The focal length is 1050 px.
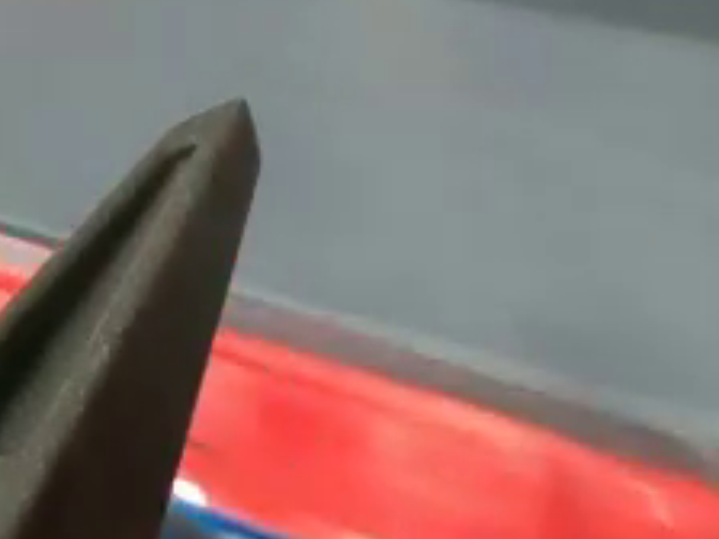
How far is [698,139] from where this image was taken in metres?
0.275

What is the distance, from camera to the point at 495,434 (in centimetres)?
22.9

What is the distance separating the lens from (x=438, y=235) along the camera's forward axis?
0.261 m

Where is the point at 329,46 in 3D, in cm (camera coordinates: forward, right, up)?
(32.7, -0.8, 6.8)

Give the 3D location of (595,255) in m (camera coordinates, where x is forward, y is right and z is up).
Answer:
(0.249, 0.057, 0.003)

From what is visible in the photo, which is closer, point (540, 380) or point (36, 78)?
point (540, 380)

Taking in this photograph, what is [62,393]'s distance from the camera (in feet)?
0.290

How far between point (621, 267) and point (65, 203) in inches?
5.63

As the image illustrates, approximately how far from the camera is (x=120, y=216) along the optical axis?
107 millimetres

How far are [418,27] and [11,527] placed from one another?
271 millimetres

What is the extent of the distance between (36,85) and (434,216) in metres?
0.136

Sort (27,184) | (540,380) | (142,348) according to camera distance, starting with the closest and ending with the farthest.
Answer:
(142,348)
(540,380)
(27,184)

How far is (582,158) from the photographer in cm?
27.5

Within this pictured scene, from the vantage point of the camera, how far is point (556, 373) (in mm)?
226

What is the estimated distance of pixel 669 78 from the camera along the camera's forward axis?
11.64 inches

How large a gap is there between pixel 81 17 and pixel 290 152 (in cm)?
10.6

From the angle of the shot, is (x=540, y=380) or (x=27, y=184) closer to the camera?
(x=540, y=380)

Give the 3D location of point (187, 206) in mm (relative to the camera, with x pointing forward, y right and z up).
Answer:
(108, -16, 6)

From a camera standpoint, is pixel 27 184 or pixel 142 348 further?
pixel 27 184

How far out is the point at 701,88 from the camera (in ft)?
0.956

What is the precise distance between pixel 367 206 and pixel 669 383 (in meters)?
0.092

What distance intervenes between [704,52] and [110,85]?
176mm

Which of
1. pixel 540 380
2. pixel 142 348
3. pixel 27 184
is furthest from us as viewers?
pixel 27 184
